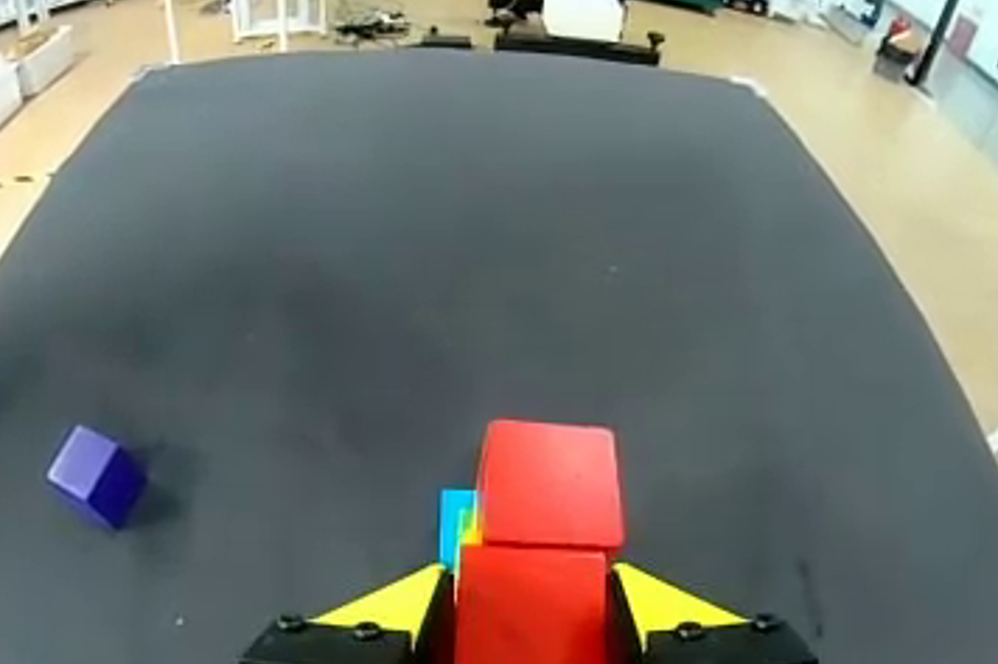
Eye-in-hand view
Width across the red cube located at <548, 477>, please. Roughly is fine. 3 cm
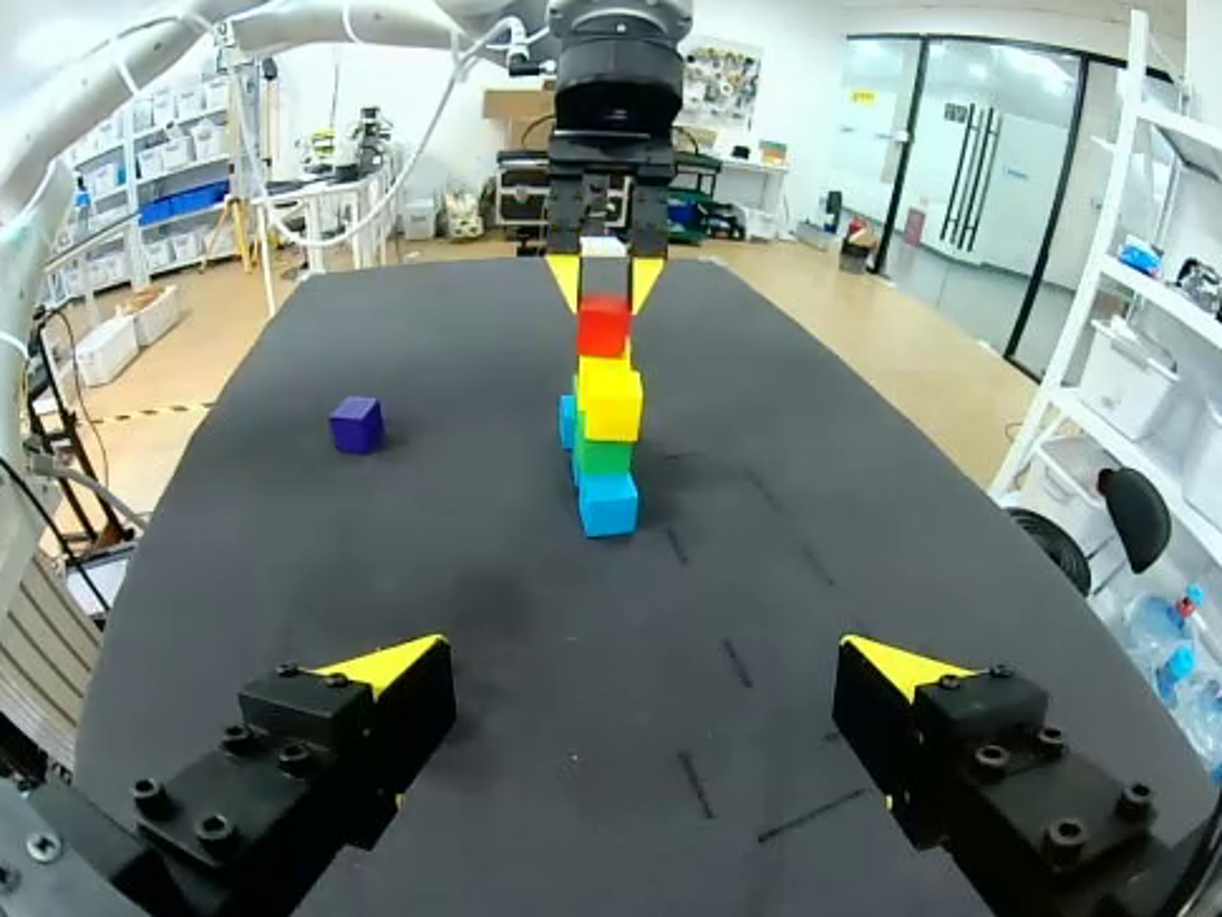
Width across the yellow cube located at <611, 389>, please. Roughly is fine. 4 cm
